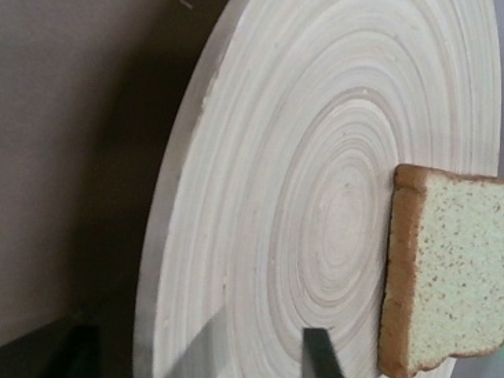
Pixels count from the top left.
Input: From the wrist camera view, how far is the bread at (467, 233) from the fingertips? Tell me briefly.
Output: Roughly 204mm.
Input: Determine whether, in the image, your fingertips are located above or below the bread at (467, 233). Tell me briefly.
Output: The fingertips appear below the bread at (467, 233) in the image.
